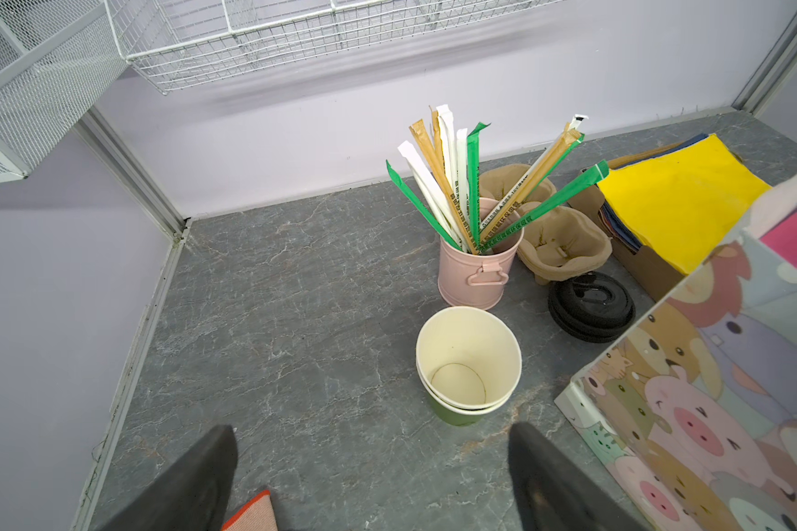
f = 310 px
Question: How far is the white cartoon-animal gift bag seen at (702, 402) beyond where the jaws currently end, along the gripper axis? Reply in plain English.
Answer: The white cartoon-animal gift bag seen at (702, 402) is 2.8 in ahead.

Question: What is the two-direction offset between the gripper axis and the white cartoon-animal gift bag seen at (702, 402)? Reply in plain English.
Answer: The sideways and vertical offset from the gripper's axis to the white cartoon-animal gift bag seen at (702, 402) is 8.2 in to the right and 2.6 in down.

